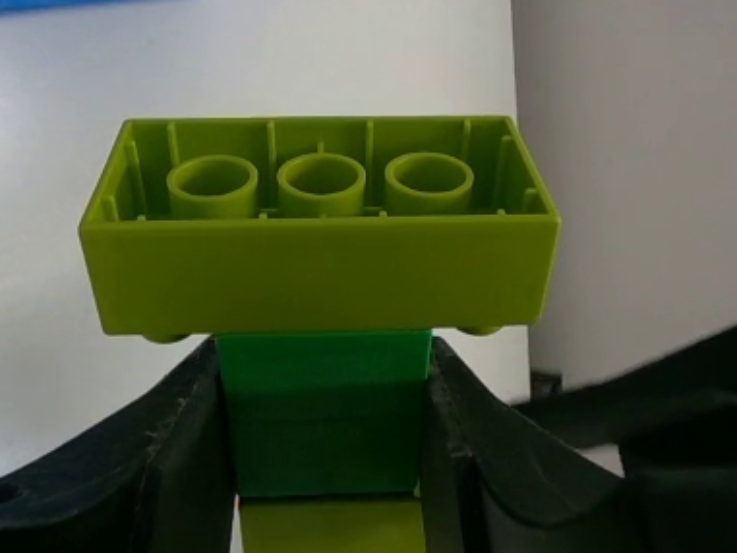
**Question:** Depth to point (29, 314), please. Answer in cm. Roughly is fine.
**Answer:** 31 cm

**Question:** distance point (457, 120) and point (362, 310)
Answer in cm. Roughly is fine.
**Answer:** 4 cm

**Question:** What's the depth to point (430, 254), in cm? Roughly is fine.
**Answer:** 10 cm

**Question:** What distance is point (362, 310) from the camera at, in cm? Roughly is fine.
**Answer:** 11 cm

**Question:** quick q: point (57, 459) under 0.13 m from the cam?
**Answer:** yes

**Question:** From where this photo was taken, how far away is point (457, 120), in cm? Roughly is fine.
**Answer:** 12 cm

